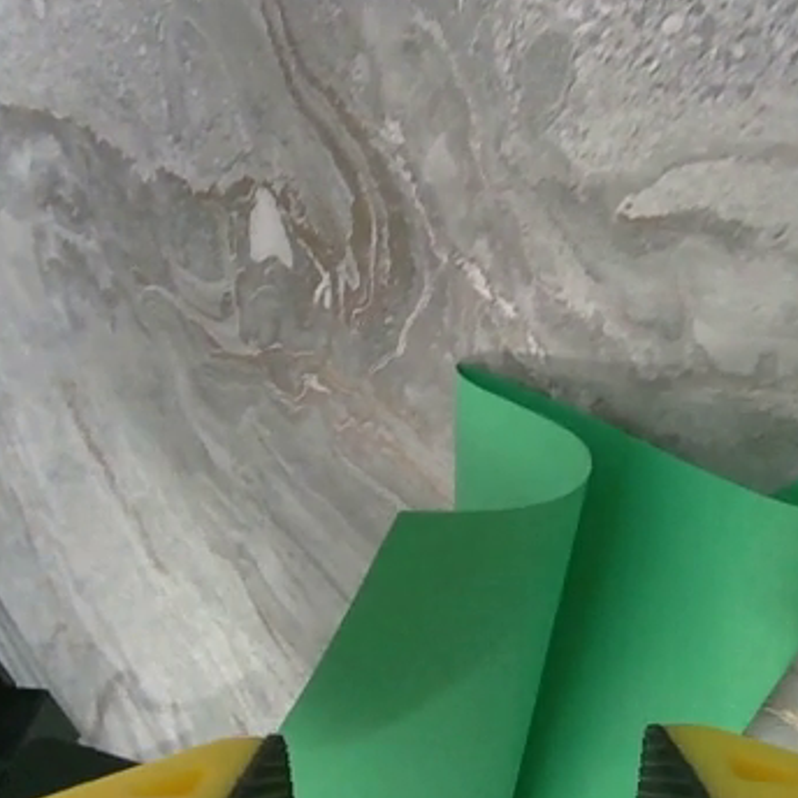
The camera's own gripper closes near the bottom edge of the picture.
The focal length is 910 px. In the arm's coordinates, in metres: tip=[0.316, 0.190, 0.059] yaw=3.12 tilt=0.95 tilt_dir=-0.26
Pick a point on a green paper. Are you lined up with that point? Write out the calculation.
Green paper: at (604, 590)
Where the gripper would land if lowered straight down: (723, 650)
Error right in the image ≈ -0.022 m
Error up in the image ≈ 0.000 m
Image right, in the arm's axes = (cos(yaw), sin(yaw)) = (cos(3.12), sin(3.12)) = (-1.000, 0.022)
Image up, in the arm's axes = (-sin(yaw), cos(yaw)) = (-0.022, -1.000)
Move = error right · image right + error up · image up = -0.022 · (-1.000, 0.022) + 0.000 · (-0.022, -1.000) = (0.022, 0.000) m
New position = tip + move = (0.316, 0.190) + (0.022, 0.000) = (0.338, 0.190) m
Length of the move = √(0.022² + 0.000²) = 0.022 m
Lined up (within 0.02 m)? 0.022 ≥ 0.02, so no
